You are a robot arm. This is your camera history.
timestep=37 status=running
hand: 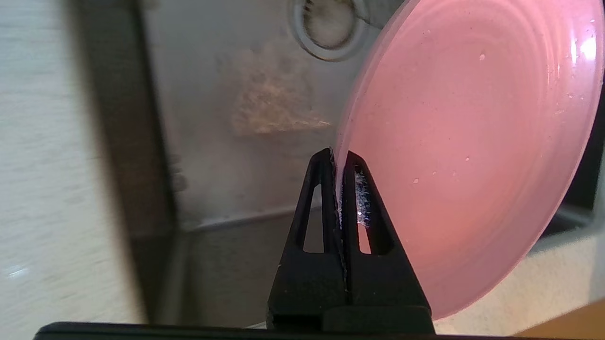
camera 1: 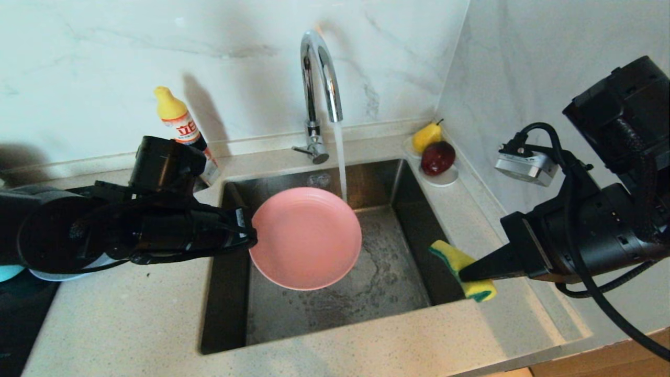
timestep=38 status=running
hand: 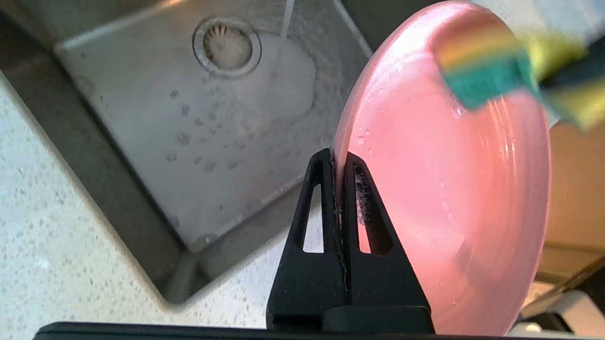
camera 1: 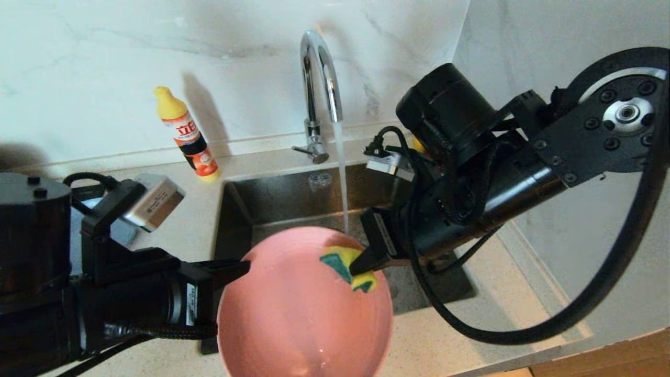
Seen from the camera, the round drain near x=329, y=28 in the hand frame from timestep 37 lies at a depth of 40.8cm.
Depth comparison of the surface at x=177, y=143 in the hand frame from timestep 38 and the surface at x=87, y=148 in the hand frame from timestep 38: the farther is the surface at x=177, y=143 in the hand frame from timestep 38.
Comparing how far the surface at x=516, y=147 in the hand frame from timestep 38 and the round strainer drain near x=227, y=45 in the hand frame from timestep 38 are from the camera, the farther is the round strainer drain near x=227, y=45 in the hand frame from timestep 38.
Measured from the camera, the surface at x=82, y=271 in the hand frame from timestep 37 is 18.2cm away.
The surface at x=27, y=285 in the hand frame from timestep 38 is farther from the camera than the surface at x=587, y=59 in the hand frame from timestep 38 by 8.7cm.
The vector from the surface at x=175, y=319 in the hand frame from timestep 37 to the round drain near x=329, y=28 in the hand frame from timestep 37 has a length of 37.5cm.
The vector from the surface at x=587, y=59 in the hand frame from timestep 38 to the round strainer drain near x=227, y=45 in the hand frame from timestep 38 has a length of 48.3cm.
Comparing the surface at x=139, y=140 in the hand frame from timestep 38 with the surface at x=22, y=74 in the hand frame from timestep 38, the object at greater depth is the surface at x=139, y=140 in the hand frame from timestep 38.
